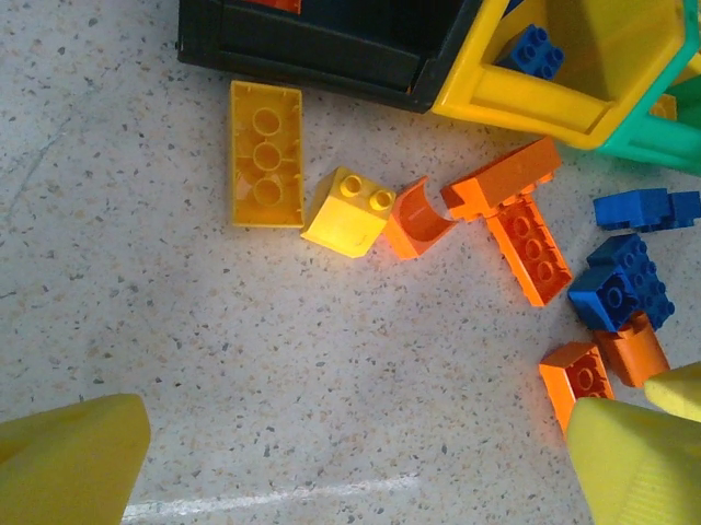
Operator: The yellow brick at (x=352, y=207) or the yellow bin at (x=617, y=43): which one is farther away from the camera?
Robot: yellow bin
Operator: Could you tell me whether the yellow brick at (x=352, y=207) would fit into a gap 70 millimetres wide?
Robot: Yes.
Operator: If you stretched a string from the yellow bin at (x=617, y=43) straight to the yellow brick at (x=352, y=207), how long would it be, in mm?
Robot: 188
